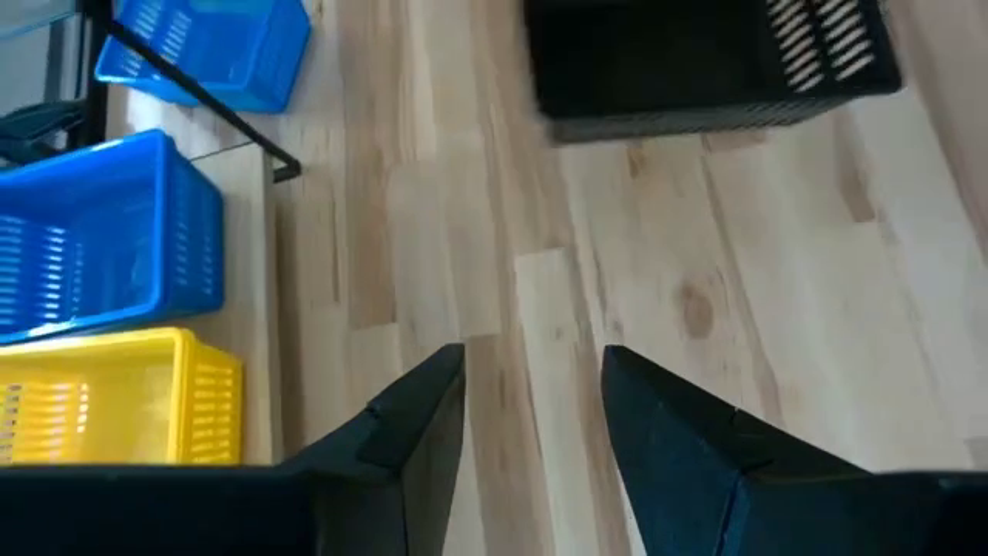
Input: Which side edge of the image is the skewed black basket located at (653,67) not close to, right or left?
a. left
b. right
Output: a. left
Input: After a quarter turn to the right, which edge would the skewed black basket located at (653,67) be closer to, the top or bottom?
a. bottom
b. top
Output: a. bottom
